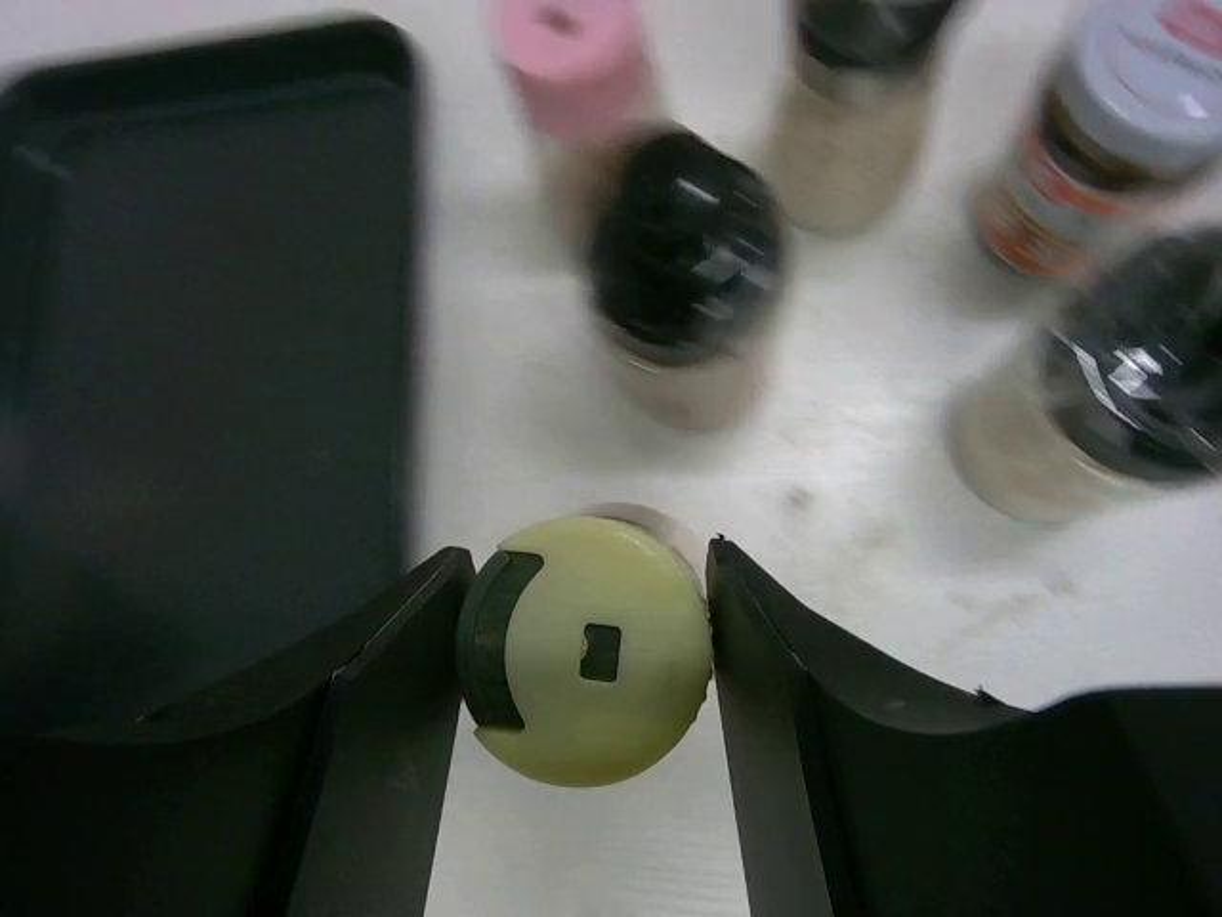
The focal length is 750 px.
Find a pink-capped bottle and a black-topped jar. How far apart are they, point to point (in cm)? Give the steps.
Pink-capped bottle: at (575, 56), depth ≈ 22.1 cm
Black-topped jar: at (690, 247), depth ≈ 18.9 cm
Difference across the image ≈ 7.3 cm
Depth difference = 22.1 - 18.9 = 3.2 cm
Straight-line distance = √(difference across the image² + depth difference²) = √(7.3² + 3.2²) = 8.0 cm
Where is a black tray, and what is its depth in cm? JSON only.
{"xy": [210, 199], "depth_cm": 36.2}
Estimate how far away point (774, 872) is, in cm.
9.5
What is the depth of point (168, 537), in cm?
33.2
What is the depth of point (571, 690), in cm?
12.5
